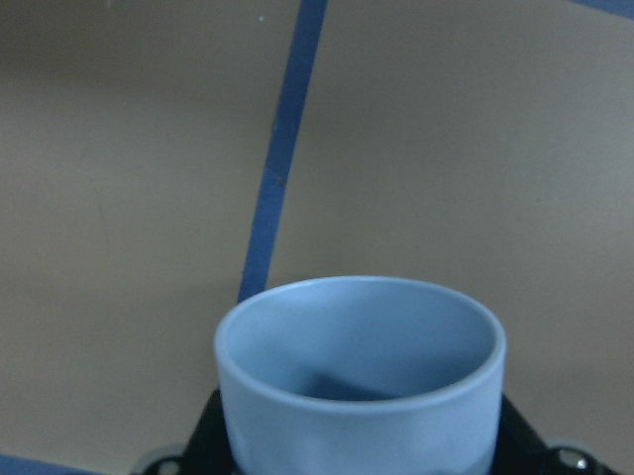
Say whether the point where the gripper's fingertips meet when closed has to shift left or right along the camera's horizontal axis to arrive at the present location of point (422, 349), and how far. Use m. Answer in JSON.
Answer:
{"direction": "right", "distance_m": 0.029}

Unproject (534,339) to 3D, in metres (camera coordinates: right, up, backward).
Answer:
(0.092, -0.044, -0.197)

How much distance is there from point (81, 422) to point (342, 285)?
4.83 inches

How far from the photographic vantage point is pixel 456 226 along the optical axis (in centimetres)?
18.9

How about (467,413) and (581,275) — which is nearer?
(467,413)

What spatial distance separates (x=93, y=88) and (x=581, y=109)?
0.192 metres

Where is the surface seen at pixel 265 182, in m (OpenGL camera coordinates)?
(-0.021, 0.022, -0.183)

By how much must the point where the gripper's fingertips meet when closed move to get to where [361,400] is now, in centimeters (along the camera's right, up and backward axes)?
(0.5, -0.8, -2.5)

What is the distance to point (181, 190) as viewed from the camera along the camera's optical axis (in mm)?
182

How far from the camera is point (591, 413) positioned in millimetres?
203

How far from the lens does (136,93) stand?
0.177 meters

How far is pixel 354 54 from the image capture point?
0.584 ft

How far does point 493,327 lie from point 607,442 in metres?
0.079

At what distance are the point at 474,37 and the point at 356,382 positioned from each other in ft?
0.472

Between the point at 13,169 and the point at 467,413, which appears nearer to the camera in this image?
the point at 467,413

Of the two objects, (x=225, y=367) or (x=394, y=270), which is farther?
(x=394, y=270)

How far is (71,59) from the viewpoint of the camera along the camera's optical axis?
0.174 m

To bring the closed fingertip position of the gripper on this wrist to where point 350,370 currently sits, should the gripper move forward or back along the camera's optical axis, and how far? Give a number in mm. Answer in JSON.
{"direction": "forward", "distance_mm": 26}

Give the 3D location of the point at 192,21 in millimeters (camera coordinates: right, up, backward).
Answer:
(-48, 82, -174)

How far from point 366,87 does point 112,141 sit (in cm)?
10.1

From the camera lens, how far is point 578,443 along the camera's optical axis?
20.4 centimetres

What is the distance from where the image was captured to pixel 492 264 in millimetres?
192

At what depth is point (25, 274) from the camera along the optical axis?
0.183 m

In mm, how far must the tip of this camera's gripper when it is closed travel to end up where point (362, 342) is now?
31

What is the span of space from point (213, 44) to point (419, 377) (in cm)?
15.2
